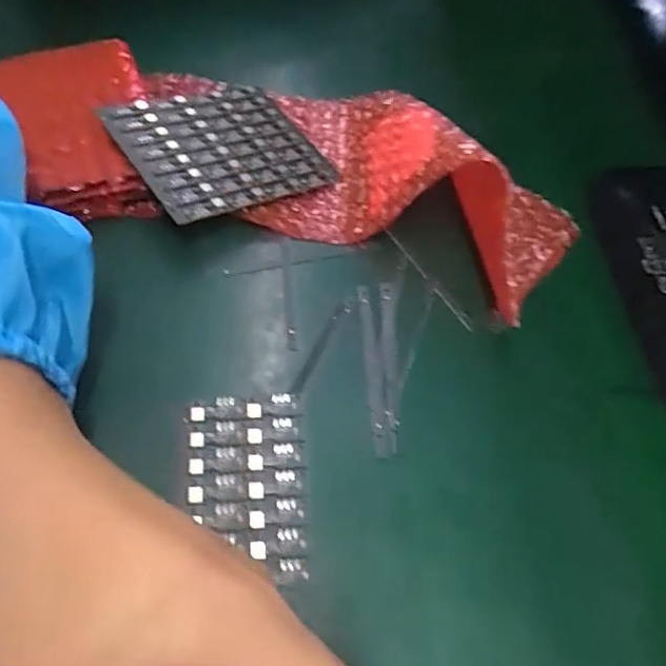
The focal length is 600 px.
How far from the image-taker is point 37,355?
206 mm

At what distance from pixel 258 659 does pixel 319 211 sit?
0.764 feet

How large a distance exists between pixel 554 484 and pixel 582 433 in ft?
0.115

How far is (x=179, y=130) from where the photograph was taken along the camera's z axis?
340mm

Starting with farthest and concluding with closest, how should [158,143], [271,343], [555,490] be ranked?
1. [158,143]
2. [271,343]
3. [555,490]

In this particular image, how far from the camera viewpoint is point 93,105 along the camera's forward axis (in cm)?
34.0

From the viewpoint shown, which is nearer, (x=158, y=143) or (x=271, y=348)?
(x=271, y=348)

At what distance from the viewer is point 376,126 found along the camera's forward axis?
0.348 m

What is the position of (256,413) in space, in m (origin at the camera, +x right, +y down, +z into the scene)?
(-0.035, 0.036, 0.270)

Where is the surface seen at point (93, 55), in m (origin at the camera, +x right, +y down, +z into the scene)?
(-0.146, -0.170, 0.364)

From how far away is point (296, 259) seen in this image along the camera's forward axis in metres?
0.323

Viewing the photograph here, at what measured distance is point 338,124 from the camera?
1.234ft

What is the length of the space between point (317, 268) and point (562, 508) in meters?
0.166

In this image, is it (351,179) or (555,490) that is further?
(351,179)

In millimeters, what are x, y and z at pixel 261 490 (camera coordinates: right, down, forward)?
(-30, 66, 252)

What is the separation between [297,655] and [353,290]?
7.18 inches

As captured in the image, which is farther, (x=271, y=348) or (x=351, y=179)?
(x=351, y=179)

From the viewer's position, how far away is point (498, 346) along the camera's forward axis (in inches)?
11.91

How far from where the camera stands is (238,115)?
364 mm

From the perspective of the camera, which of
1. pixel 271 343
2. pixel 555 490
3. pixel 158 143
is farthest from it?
pixel 158 143

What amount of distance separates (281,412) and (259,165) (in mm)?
150

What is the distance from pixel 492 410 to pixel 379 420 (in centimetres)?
5.6

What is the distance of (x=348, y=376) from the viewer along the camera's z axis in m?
0.283
